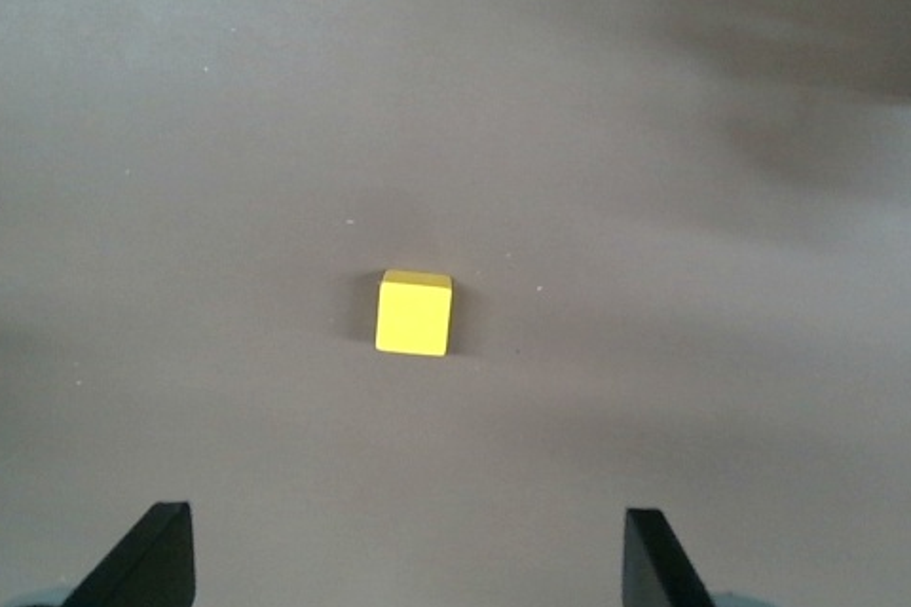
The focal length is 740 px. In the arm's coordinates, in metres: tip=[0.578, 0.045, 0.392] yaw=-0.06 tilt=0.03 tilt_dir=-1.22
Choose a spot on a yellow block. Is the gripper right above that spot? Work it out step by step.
Yellow block: at (414, 298)
Where the gripper would land: (437, 260)
Gap right in the image ≈ -0.016 m
Gap up in the image ≈ -0.019 m
Image right, in the arm's axes = (cos(yaw), sin(yaw)) = (cos(-0.06), sin(-0.06)) = (0.998, -0.060)
Image up, in the arm's axes = (-sin(yaw), cos(yaw)) = (0.060, 0.998)
Move = gap right · image right + gap up · image up = -0.016 · (0.998, -0.060) + (-0.019) · (0.060, 0.998) = (-0.017, -0.018) m
New position = tip + move = (0.578, 0.045) + (-0.017, -0.018) = (0.561, 0.027) m
Length of the move = √((-0.017)² + (-0.018)²) = 0.025 m
Lined up (within 0.02 m)? 0.025 ≥ 0.02, so no
